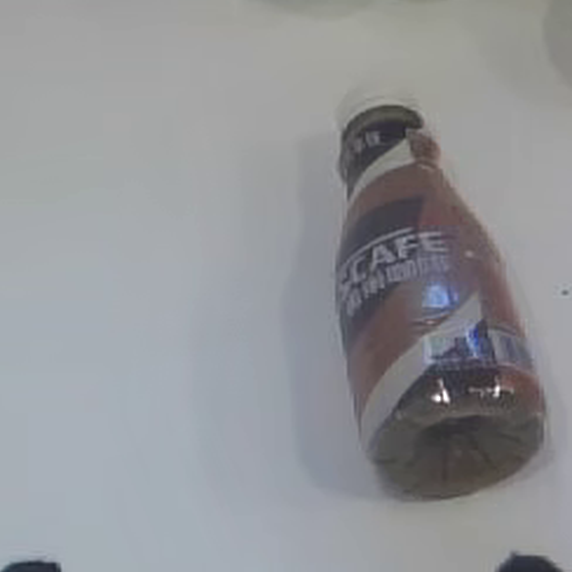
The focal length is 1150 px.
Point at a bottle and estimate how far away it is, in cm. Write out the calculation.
Position in the image: (448, 397)
Edges: (338, 308), (504, 277)
Size in pixels = √((504 − 338)² + (308 − 277)²) = 169 px
Physical size ≈ 5.4 cm
Distance from the camera = focal length × physical size / size in pixels = 1150 × 5.4 / 169 = 36.7 cm
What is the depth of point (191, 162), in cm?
47.8
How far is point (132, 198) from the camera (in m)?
0.467
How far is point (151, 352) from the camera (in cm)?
41.9
